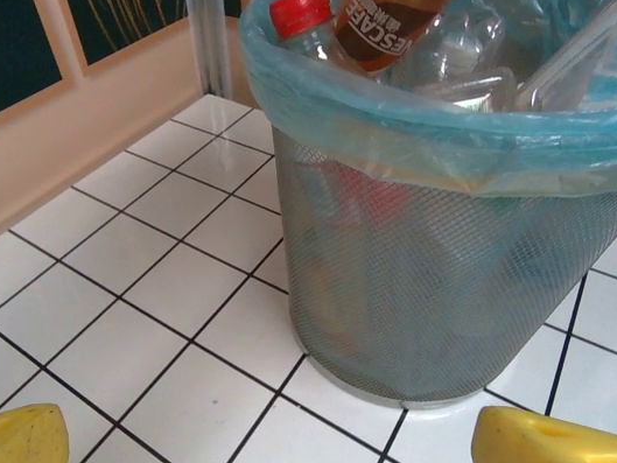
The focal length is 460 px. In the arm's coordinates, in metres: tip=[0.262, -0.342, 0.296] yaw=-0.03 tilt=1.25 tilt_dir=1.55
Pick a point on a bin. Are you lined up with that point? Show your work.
Bin: at (451, 269)
Where the gripper would land, going straight down: below the image
Offset right in the image ≈ 0.094 m
Offset up in the image ≈ 0.125 m
Image right, in the arm's axes = (cos(yaw), sin(yaw)) = (cos(-0.03), sin(-0.03)) = (1.000, -0.030)
Image up, in the arm's axes = (-sin(yaw), cos(yaw)) = (0.030, 1.000)
Move = offset right * image right + offset up * image up = 0.094 * (1.000, -0.030) + 0.125 * (0.030, 1.000) = (0.098, 0.122) m
Goal = tip + move = (0.262, -0.342) + (0.098, 0.122) = (0.360, -0.220) m
Length of the move = sqrt(0.098^2 + 0.122^2) = 0.156 m
Lined up (within 0.02 m)? 0.156 >= 0.02, so no
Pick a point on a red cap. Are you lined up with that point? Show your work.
Red cap: at (300, 11)
Where the gripper would land, going straight down: below the image
Offset right in the image ≈ 0.017 m
Offset up in the image ≈ 0.207 m
Image right, in the arm's axes = (cos(yaw), sin(yaw)) = (cos(-0.03), sin(-0.03)) = (1.000, -0.030)
Image up, in the arm's axes = (-sin(yaw), cos(yaw)) = (0.030, 1.000)
Move = offset right * image right + offset up * image up = 0.017 * (1.000, -0.030) + 0.207 * (0.030, 1.000) = (0.023, 0.206) m
Goal = tip + move = (0.262, -0.342) + (0.023, 0.206) = (0.285, -0.136) m
Length of the move = sqrt(0.023^2 + 0.206^2) = 0.207 m
Lined up (within 0.02 m)? 0.207 >= 0.02, so no
